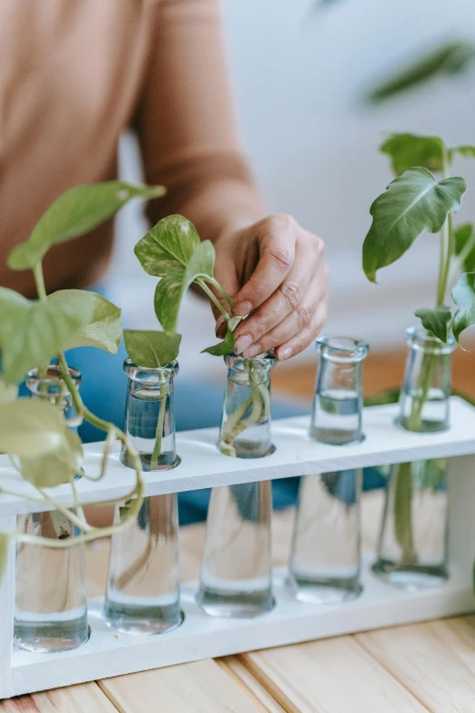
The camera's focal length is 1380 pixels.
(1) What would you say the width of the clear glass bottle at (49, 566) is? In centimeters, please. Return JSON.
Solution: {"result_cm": 3.7}
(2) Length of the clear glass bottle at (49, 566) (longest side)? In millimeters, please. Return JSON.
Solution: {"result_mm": 161}
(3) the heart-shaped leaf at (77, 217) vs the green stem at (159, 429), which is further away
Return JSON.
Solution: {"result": "green stem"}
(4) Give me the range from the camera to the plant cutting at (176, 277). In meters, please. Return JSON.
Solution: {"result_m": 0.742}
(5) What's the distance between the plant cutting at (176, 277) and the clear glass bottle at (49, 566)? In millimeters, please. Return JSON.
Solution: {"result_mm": 178}
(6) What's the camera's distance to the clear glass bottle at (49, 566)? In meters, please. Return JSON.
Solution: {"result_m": 0.771}
